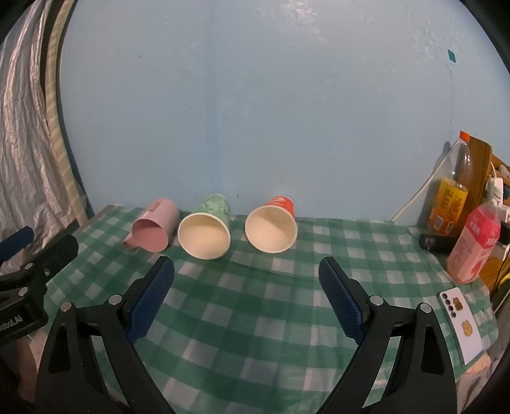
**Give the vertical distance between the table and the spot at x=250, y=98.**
About 250 mm

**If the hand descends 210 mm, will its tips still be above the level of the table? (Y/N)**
N

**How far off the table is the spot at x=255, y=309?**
About 0 mm

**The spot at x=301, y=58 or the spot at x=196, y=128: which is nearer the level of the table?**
The spot at x=196, y=128

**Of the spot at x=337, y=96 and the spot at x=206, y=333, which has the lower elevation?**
The spot at x=206, y=333

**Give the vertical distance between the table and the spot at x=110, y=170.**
About 107 mm

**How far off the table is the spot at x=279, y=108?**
About 232 mm

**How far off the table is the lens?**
About 233 mm

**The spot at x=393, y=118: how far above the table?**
About 248 mm

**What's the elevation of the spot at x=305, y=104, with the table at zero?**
About 243 mm

